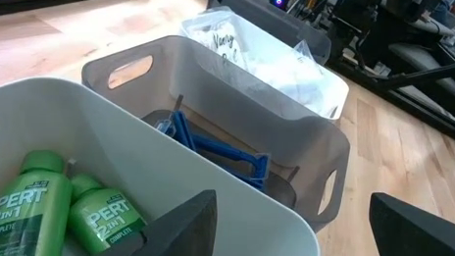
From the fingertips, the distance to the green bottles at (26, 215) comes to 0.17 m.
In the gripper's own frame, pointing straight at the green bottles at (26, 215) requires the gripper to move down.
